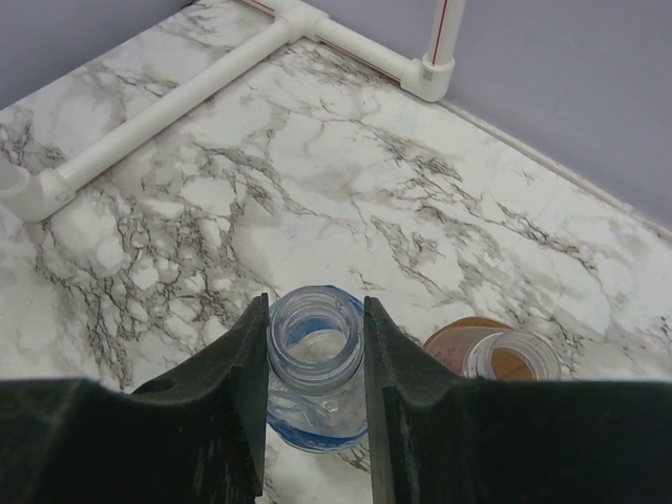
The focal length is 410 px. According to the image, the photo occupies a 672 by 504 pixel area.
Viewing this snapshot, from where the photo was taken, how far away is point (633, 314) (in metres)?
0.340

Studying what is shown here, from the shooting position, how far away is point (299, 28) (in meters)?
0.493

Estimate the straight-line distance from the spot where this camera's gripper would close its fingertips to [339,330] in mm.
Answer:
24

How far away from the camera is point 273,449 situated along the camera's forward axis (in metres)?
0.293

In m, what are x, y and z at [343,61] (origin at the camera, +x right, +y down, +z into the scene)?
(0.006, -0.232, 0.491)

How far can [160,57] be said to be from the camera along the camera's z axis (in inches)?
19.53

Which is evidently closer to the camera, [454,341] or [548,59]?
[454,341]

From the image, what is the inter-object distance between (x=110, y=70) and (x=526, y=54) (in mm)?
458

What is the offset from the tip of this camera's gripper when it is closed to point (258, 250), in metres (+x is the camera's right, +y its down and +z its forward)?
(-0.066, -0.024, 0.220)

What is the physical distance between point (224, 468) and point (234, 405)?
0.012 meters

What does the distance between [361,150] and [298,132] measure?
0.232 feet

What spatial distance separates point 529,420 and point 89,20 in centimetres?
65.1

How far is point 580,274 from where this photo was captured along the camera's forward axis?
357 millimetres

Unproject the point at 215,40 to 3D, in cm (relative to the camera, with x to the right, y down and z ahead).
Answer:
(-15.5, -26.9, 51.1)

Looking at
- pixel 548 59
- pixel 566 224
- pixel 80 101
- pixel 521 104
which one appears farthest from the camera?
pixel 80 101

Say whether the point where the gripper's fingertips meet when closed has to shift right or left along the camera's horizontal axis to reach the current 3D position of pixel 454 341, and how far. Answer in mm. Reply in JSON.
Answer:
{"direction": "right", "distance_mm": 54}

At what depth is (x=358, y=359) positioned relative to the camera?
0.428 ft

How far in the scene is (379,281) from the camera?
0.355m

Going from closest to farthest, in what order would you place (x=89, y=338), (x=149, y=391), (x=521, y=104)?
(x=149, y=391), (x=89, y=338), (x=521, y=104)

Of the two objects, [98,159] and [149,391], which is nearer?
[149,391]

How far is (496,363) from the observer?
0.147 meters

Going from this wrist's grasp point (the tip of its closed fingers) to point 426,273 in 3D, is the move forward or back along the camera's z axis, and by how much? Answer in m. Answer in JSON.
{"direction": "forward", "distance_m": 0.209}

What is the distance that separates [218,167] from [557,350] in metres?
0.349

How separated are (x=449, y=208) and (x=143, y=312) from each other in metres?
0.288

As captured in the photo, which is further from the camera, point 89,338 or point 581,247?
point 581,247

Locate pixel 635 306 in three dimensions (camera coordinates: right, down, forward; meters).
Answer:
(0.250, 0.043, 0.343)

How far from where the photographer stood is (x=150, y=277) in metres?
0.357
